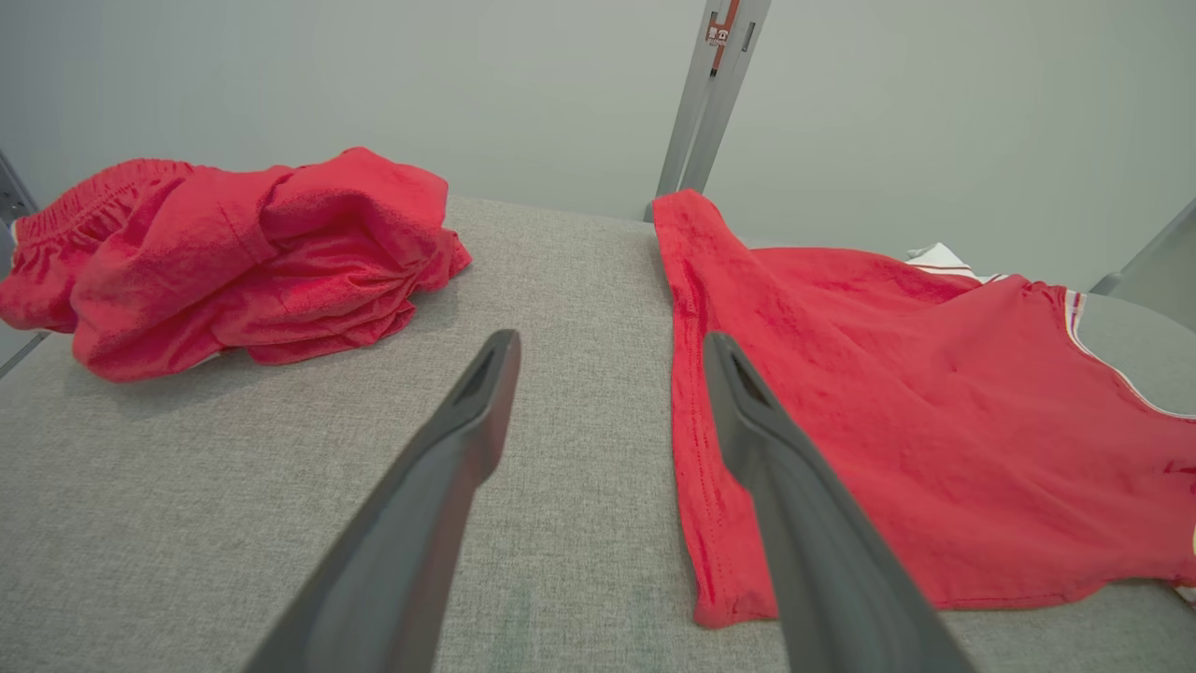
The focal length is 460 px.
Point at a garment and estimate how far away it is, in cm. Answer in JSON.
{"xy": [184, 260], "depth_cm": 17.9}
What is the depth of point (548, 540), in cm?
19.6
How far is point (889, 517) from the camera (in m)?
0.209
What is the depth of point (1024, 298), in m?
0.408
